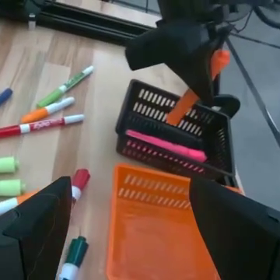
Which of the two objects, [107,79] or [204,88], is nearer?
[204,88]

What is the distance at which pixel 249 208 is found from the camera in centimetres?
7.8

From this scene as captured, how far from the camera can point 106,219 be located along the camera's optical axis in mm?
281

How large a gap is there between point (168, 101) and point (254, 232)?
1.070ft

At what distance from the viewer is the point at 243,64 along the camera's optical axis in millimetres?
2729

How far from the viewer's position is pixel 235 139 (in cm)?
191.0

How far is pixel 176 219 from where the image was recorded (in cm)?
31.2

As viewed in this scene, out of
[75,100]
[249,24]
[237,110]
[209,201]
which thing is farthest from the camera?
[249,24]

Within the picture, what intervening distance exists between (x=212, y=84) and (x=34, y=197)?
0.253 meters

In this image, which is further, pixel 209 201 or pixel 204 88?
pixel 204 88

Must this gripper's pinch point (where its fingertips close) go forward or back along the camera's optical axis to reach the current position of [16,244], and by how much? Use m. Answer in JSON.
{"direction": "back", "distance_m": 0.056}

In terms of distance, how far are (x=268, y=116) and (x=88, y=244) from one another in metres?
2.323

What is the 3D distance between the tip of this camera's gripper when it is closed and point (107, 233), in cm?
18.6

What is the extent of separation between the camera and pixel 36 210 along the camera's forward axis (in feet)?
0.230

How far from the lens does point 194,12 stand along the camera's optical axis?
9.81 inches

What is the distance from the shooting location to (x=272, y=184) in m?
1.749

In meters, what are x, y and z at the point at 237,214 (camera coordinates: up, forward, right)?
(-0.022, 0.077, 0.028)

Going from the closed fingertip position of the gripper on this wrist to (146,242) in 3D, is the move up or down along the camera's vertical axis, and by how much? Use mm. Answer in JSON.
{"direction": "down", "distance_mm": 94}

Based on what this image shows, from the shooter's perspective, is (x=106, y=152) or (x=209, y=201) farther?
(x=106, y=152)

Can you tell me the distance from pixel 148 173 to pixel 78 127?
13.2cm

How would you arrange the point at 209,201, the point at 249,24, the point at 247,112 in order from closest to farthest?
the point at 209,201
the point at 247,112
the point at 249,24

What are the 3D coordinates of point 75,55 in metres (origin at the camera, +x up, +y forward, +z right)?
(0.152, 0.442, -0.116)

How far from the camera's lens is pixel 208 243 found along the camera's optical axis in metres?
0.095

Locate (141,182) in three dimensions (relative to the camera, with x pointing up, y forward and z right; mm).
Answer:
(-47, 281, 1)

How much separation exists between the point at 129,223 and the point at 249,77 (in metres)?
2.645

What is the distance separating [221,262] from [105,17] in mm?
534

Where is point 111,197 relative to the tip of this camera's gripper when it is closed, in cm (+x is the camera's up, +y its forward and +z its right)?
(-4.9, 19.0, -3.1)
